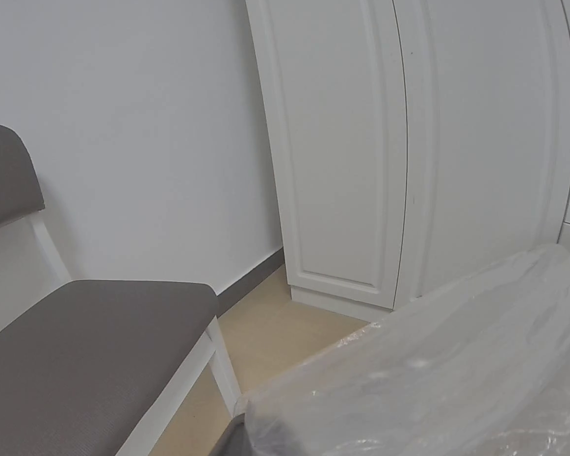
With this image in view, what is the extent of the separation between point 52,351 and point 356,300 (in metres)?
0.814

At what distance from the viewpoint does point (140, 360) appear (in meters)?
0.192

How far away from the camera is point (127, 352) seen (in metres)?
0.201

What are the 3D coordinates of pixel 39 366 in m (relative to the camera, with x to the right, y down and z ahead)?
(-0.273, 0.139, 0.174)

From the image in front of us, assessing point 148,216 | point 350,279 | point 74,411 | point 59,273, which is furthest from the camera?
point 350,279

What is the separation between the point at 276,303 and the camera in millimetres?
989

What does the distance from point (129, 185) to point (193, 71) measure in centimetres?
43.9

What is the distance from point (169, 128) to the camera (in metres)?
0.712

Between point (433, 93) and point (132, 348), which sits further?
point (433, 93)

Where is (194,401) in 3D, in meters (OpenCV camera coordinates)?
(-0.248, 0.470, 0.561)

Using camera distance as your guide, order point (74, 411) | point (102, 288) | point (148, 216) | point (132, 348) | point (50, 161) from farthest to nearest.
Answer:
point (148, 216), point (50, 161), point (102, 288), point (132, 348), point (74, 411)

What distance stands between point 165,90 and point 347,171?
22.70 inches

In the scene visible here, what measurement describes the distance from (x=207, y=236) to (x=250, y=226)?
0.777 feet

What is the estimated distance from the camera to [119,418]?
0.444 ft

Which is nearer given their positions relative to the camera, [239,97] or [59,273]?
[59,273]

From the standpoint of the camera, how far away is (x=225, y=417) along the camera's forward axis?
0.513 metres

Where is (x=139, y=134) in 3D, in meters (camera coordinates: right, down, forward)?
(-0.389, -0.276, 0.632)

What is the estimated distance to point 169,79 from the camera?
694mm

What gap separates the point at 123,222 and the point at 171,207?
0.164 meters

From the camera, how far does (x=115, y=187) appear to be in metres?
0.586

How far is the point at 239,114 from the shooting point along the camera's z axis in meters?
0.962

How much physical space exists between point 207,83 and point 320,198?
1.802 ft

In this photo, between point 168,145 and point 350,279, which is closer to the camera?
point 168,145
